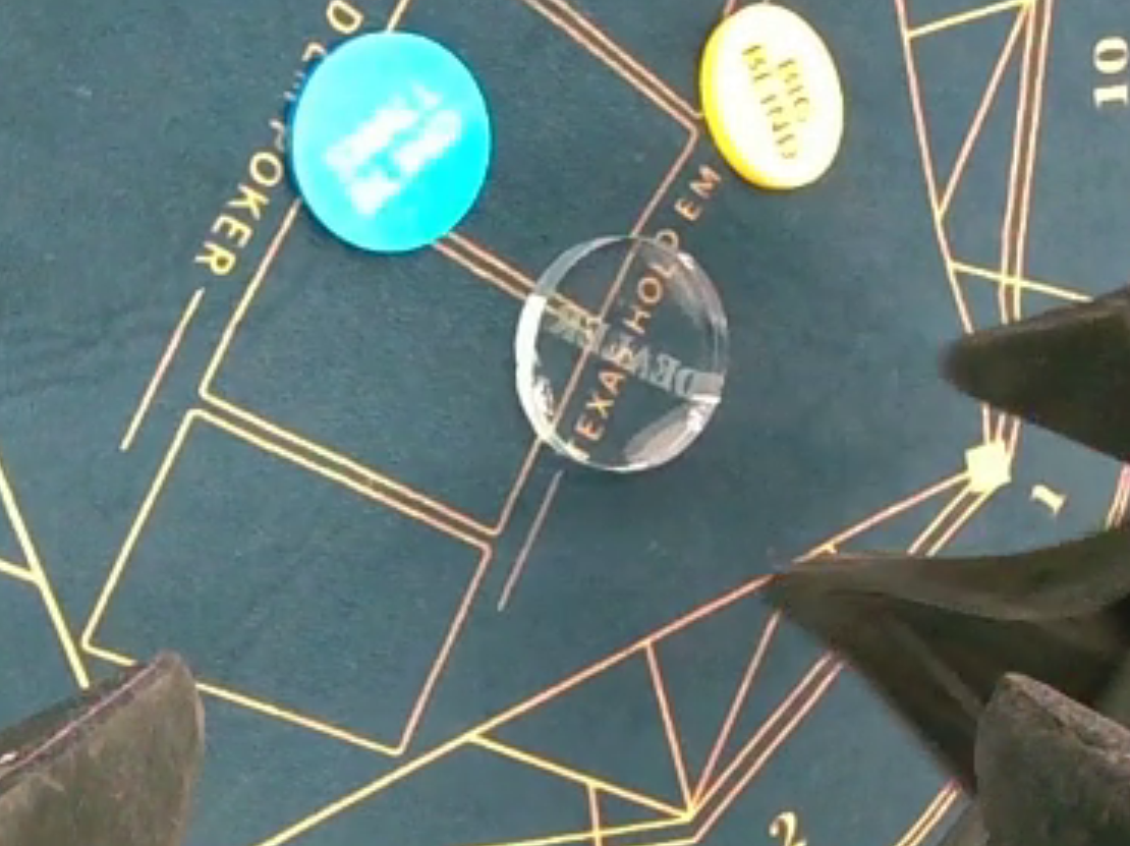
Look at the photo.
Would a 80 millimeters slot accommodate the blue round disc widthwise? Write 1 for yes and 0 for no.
1
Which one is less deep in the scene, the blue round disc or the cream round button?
blue round disc
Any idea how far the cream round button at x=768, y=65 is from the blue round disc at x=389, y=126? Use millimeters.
117
